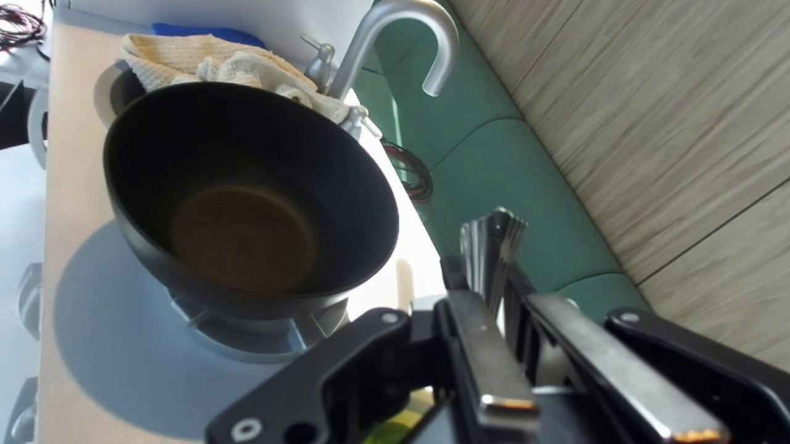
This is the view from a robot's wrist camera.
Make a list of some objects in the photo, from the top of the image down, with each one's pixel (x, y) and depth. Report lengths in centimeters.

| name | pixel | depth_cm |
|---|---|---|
| blue cloth | [228, 34] | 47.4 |
| beige towel | [157, 61] | 41.0 |
| green sofa | [480, 153] | 174.2 |
| coiled black cable | [418, 186] | 185.6 |
| black wok | [244, 202] | 32.1 |
| gray toy stove | [243, 340] | 27.3 |

